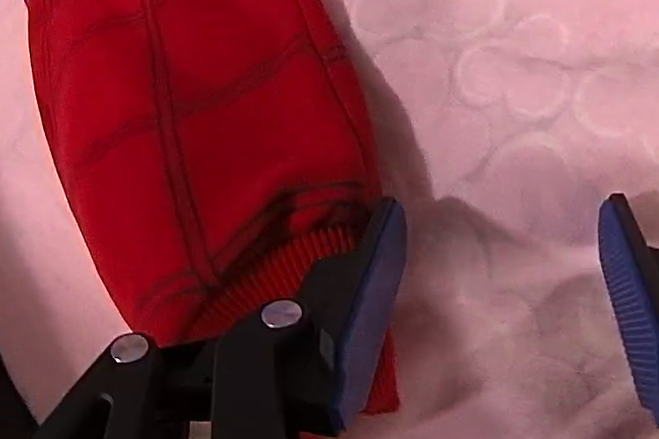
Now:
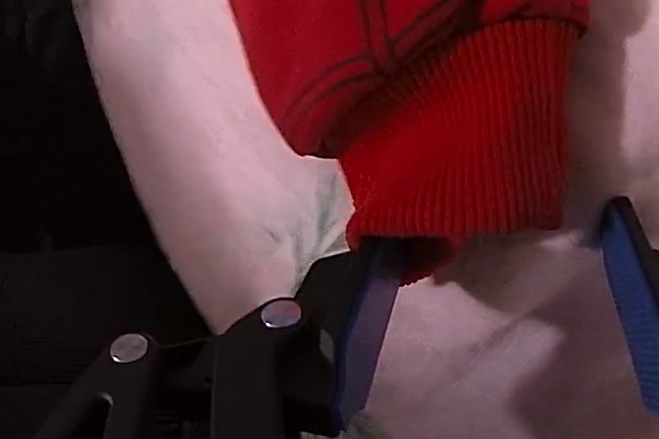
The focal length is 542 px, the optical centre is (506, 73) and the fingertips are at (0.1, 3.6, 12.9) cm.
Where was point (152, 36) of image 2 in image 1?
[3, 227]
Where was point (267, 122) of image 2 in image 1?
[120, 321]
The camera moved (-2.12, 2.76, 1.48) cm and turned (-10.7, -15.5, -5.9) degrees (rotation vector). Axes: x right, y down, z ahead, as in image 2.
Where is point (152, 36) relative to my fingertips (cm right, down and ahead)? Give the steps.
In image 1: (3, 227)
Lens distortion: too large to triangulate
Estimated depth ≈ 19.8 cm
Right of the camera ≈ -15.3 cm
Down from the camera ≈ -1.6 cm
Offset = (right, down, depth) - fingertips = (-15.3, -1.6, 19.8) - (0.1, 3.6, 12.9) = (-15.4, -5.2, 6.9) cm
Would closing now pinch that exact spot? no
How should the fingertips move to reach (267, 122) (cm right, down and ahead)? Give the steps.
In image 1: (120, 321)
Lens distortion: too large to triangulate
Estimated depth ≈ 16.3 cm
Right of the camera ≈ -7.7 cm
Down from the camera ≈ 1.6 cm
Offset = (right, down, depth) - fingertips = (-7.7, 1.6, 16.3) - (0.1, 3.6, 12.9) = (-7.8, -2.0, 3.4) cm
Would closing now pinch that exact spot? no
